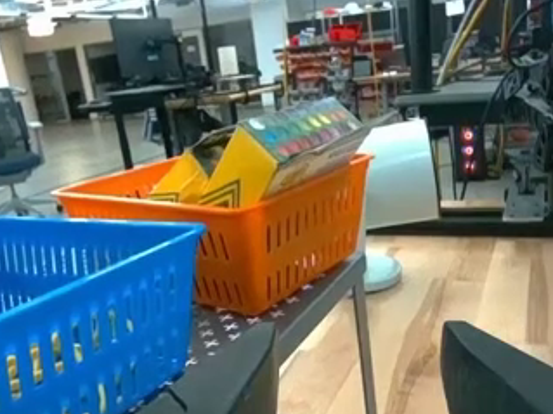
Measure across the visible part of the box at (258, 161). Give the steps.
Physical size ≈ 3.3 cm
Opposite edges: (241, 121), (272, 195)
Size in the image = √((272 - 241)² + (195 - 121)²) = 80 px
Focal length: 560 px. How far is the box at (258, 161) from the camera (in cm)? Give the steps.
Depth = focal length · physical size / size in the image = 560 · 3.3 / 80 = 23.1 cm
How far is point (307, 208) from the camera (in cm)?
27.1
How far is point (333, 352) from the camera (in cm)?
50.1
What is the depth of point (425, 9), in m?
1.14
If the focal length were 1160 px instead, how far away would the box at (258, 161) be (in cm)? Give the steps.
Depth = focal length · physical size / size in the image = 1160 · 3.3 / 80 = 47.9 cm
